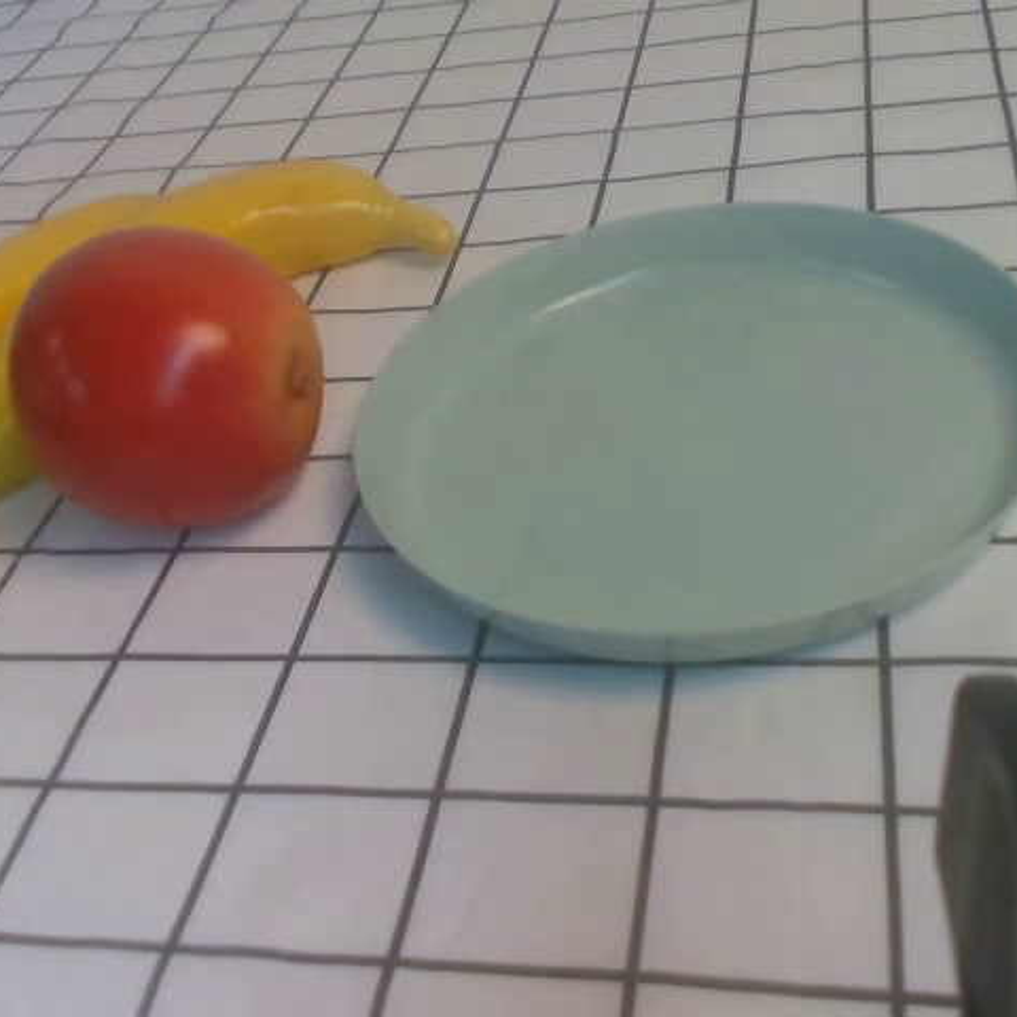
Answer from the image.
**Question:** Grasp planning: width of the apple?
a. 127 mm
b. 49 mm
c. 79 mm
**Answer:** c.

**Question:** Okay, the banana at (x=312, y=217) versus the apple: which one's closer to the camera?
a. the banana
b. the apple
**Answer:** b.

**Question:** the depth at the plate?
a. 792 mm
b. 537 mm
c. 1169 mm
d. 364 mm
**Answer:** d.

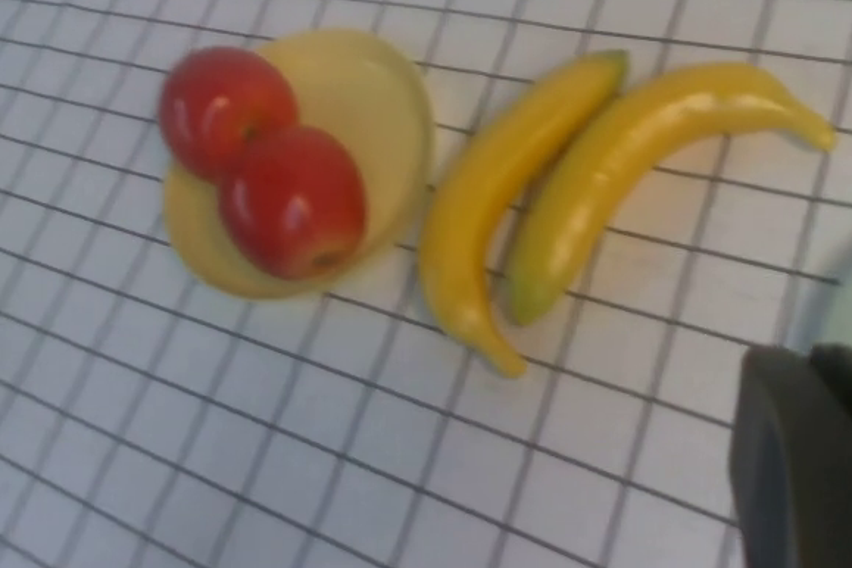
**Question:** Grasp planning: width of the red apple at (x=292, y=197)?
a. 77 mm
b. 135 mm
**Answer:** a.

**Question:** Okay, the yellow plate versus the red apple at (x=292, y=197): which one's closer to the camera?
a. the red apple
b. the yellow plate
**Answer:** a.

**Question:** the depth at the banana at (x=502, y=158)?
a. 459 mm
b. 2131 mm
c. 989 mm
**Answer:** a.

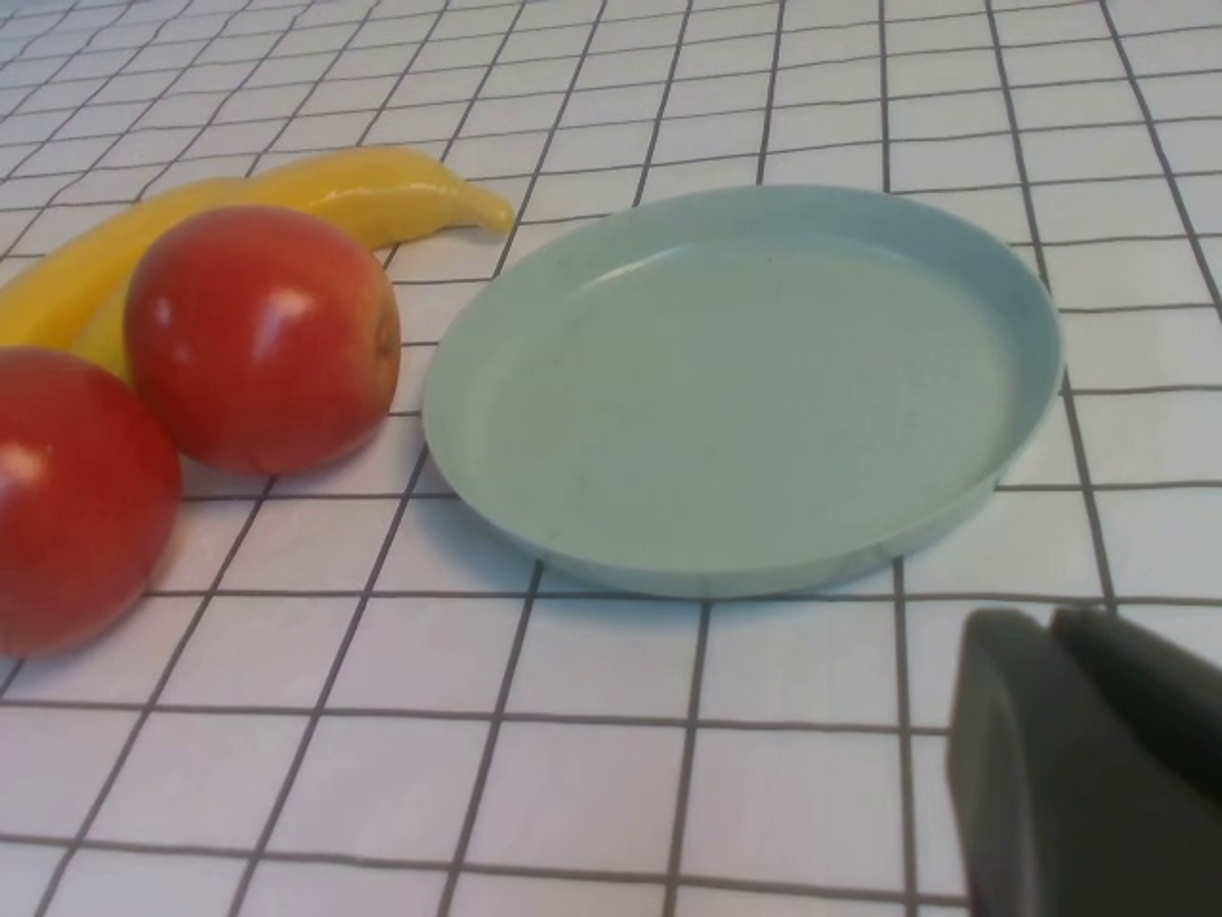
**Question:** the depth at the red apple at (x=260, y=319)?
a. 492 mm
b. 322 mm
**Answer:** b.

